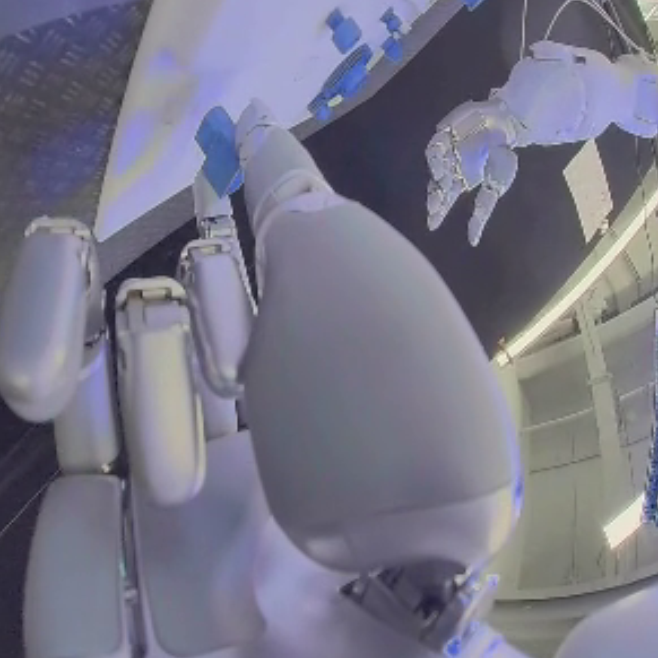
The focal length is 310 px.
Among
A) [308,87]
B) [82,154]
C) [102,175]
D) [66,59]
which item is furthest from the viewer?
[308,87]

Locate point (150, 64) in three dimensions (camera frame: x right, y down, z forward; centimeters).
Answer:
(-5.3, -6.2, 6.5)

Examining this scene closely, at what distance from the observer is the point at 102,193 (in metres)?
0.106

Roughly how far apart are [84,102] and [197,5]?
4.3 centimetres

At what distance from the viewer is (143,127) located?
91 millimetres

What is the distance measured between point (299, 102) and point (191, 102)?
6.66 inches

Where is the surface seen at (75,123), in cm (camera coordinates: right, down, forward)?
(-7.8, -4.8, 6.3)

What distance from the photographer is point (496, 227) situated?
1.098m

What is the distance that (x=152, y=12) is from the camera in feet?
0.174

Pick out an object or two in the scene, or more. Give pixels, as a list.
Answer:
- small blue block (218, 145)

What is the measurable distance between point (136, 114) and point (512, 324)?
146.4cm

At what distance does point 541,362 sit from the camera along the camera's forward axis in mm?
2821

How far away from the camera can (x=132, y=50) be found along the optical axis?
2.36 inches

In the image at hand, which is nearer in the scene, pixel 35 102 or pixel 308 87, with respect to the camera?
pixel 35 102

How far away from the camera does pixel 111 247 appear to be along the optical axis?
0.172m

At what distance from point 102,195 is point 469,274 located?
126.8cm

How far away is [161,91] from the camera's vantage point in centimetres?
8.1

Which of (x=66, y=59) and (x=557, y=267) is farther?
(x=557, y=267)
